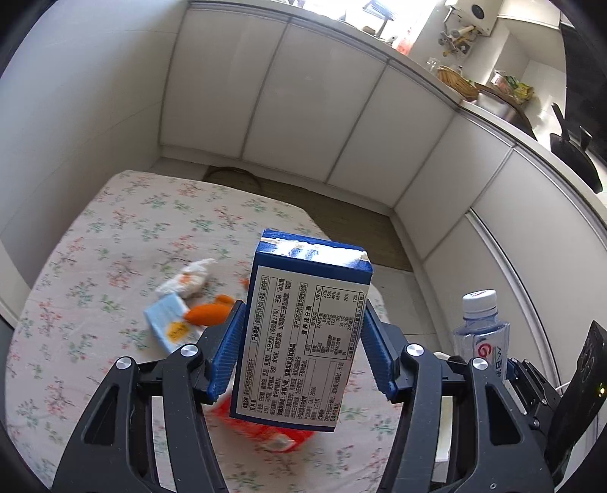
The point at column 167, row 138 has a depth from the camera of 82.2 cm.
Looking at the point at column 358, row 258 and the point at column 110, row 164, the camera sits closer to the point at column 358, row 258.
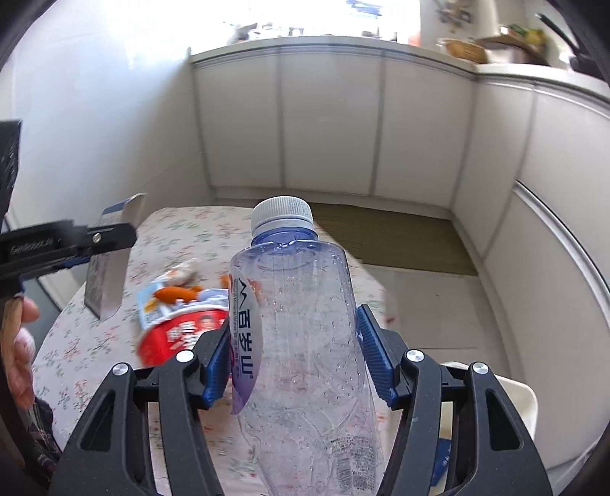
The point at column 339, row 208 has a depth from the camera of 108.7 cm.
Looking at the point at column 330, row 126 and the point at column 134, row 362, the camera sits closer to the point at column 134, row 362.
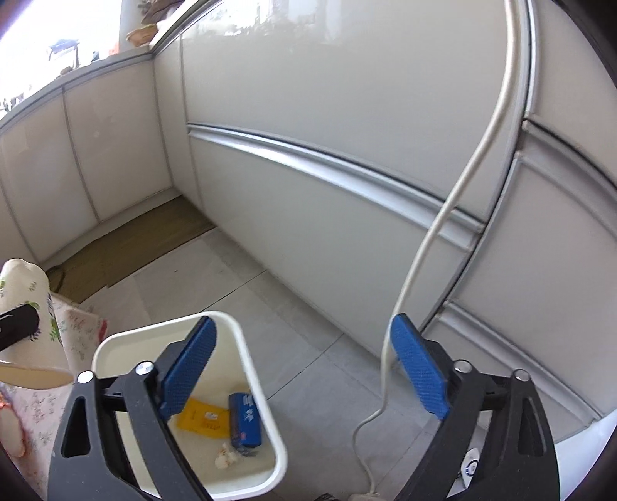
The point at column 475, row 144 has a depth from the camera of 14.9 cm.
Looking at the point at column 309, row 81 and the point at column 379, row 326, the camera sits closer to the point at column 309, row 81.
